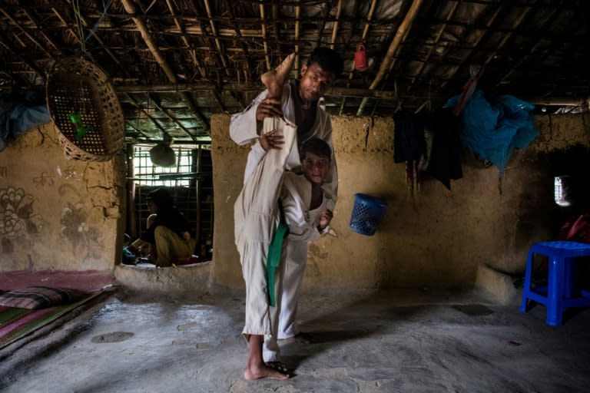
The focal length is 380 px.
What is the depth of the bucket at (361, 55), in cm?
304.9
